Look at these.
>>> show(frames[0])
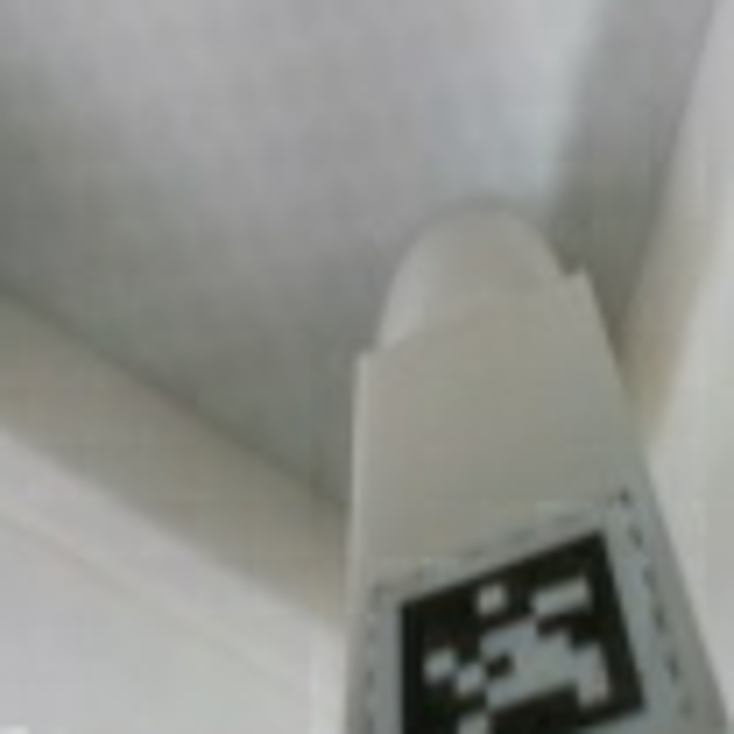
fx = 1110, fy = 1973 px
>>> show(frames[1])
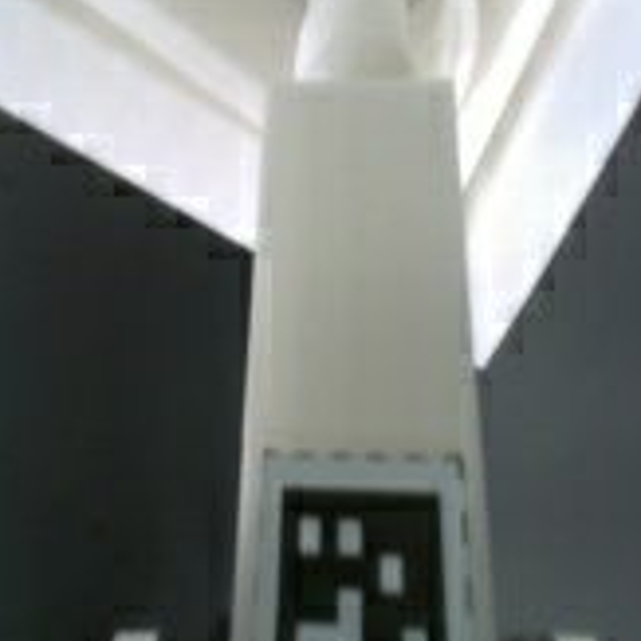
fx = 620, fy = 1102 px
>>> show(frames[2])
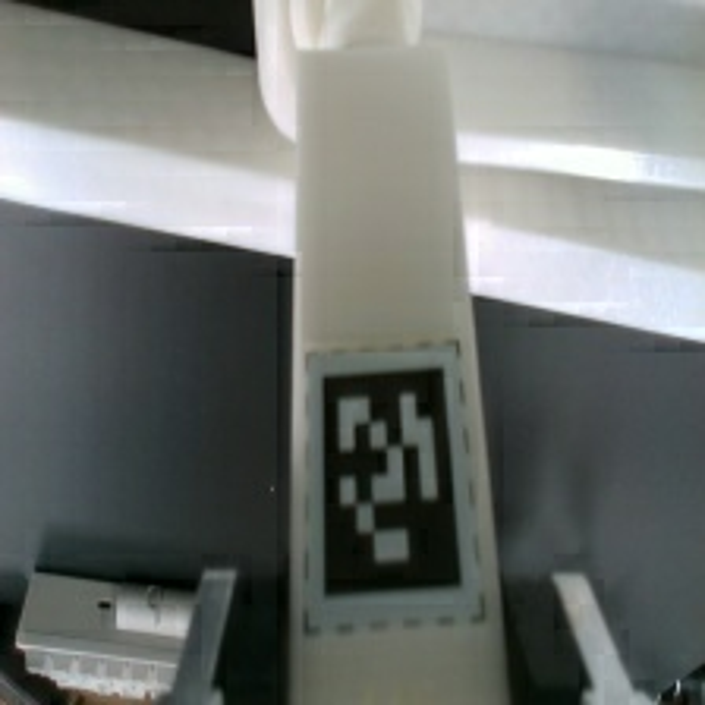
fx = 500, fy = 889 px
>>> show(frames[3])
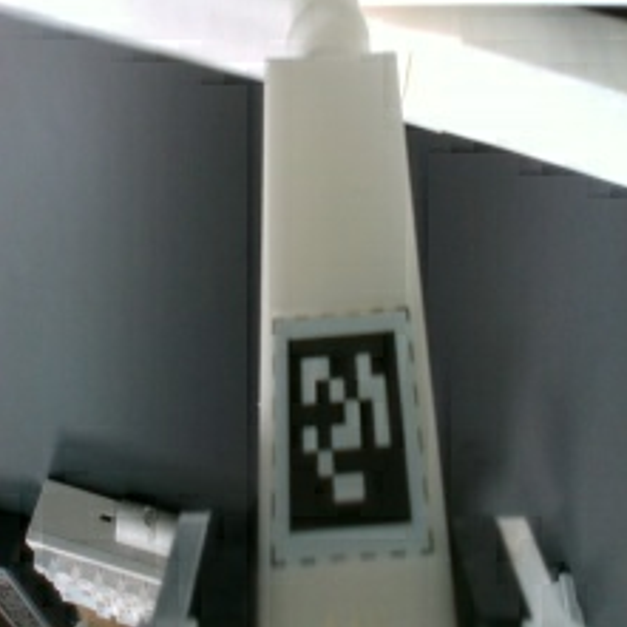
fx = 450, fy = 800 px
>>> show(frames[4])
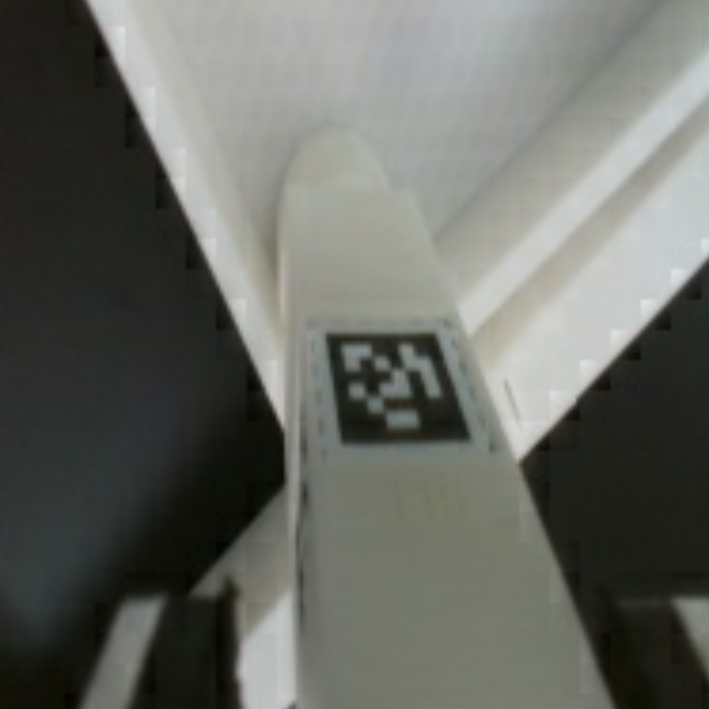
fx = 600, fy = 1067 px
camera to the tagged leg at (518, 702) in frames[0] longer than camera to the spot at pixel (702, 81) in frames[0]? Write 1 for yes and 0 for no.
0

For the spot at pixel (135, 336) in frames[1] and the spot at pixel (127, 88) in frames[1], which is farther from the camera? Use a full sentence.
Measured from the camera, the farther of the spot at pixel (135, 336) in frames[1] and the spot at pixel (127, 88) in frames[1] is the spot at pixel (135, 336) in frames[1].

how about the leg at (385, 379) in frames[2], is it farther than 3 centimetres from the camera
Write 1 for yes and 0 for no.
1

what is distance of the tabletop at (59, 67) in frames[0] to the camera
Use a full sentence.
The tabletop at (59, 67) in frames[0] appears at a camera distance of 16.9 centimetres.

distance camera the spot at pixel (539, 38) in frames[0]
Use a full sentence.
The spot at pixel (539, 38) in frames[0] appears at a camera distance of 16.6 centimetres.

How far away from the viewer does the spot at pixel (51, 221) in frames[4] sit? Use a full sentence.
The spot at pixel (51, 221) in frames[4] appears at a camera distance of 16.4 centimetres.

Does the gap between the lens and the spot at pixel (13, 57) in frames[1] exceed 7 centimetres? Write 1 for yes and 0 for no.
1

